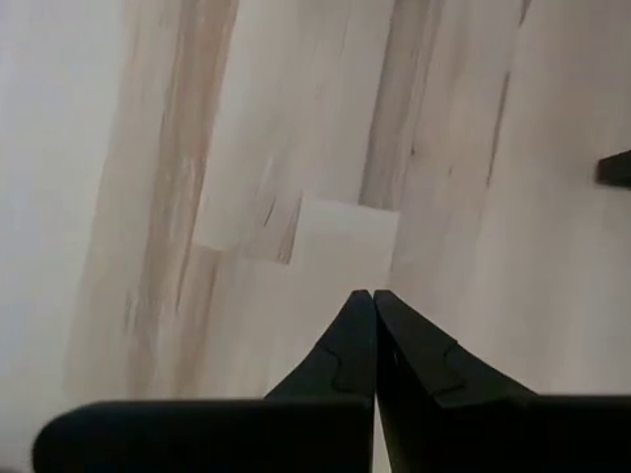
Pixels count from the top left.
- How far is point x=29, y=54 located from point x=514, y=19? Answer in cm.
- ~21.9 centimeters.
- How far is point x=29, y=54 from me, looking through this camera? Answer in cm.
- ~19.4 centimeters.
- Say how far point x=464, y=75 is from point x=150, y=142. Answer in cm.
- ~14.4 centimeters.
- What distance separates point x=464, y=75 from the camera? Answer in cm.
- ~19.1 centimeters.
